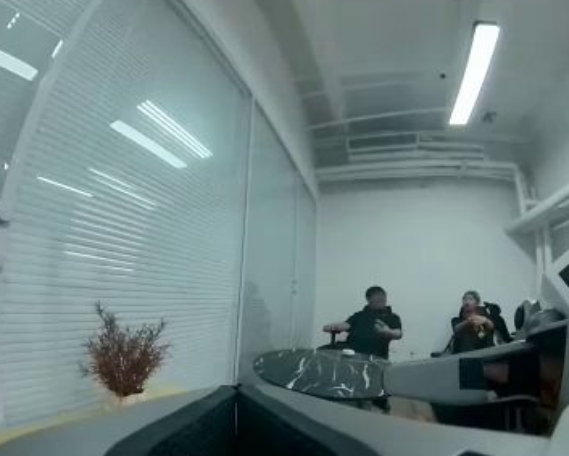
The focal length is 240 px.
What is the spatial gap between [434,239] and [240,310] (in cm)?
296.8

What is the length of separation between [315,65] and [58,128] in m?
2.814

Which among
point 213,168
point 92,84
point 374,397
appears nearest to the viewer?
point 92,84

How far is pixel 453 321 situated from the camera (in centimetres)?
270.9

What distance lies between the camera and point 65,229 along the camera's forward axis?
0.452 metres

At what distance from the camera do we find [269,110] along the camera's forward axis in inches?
74.06

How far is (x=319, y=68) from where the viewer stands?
2.455 m

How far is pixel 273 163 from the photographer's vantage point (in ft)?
6.255

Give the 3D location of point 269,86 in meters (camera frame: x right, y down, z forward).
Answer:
(-0.087, -1.188, 1.931)

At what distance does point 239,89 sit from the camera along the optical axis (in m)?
1.472

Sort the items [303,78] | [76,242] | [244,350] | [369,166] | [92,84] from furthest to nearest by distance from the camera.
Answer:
[369,166], [303,78], [244,350], [92,84], [76,242]

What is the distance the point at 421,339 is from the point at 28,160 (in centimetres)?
374.8

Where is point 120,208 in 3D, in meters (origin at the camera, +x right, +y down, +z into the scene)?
(-0.481, -0.070, 0.621)

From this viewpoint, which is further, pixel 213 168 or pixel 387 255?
pixel 387 255

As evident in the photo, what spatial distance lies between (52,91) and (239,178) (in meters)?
1.005

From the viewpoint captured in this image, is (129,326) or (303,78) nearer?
(129,326)

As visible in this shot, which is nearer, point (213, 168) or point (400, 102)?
point (213, 168)

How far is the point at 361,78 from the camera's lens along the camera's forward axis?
2.573m

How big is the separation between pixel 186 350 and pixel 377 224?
10.085 ft

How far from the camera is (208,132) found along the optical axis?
43.68 inches

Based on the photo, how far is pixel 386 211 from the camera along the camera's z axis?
11.102 ft

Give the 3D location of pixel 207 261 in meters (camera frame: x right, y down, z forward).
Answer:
(-0.338, 0.146, 1.021)

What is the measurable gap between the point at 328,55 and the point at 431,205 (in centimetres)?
231.6
